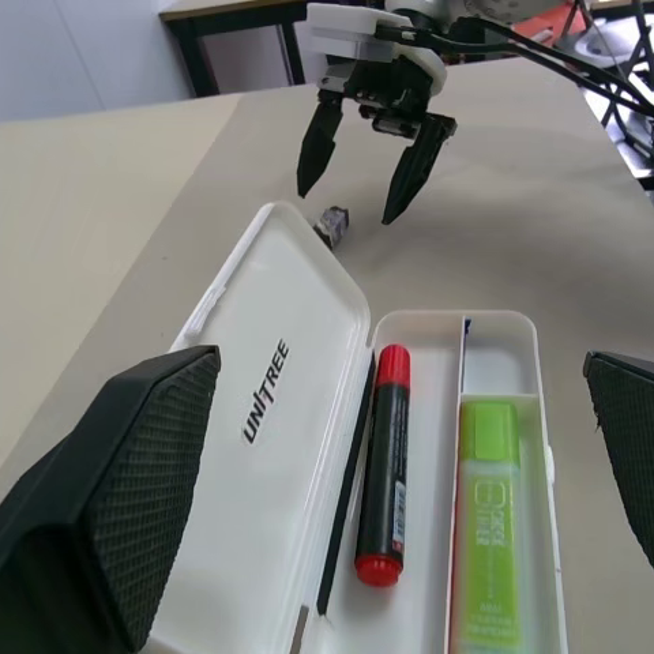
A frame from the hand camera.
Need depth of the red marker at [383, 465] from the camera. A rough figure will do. 23 centimeters
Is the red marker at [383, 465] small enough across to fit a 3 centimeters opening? yes
